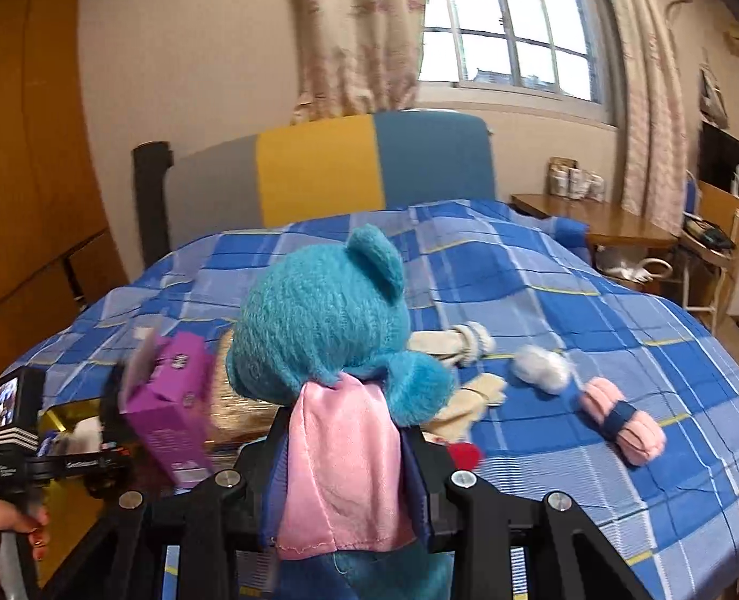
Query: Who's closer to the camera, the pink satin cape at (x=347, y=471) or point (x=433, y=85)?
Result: pink satin cape at (x=347, y=471)
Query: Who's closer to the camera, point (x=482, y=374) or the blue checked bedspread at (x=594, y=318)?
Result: point (x=482, y=374)
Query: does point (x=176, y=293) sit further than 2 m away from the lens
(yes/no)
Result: no
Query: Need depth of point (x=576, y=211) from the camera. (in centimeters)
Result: 100.6
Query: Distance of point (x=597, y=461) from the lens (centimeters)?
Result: 25.7
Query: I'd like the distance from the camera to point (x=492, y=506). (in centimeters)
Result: 6.2
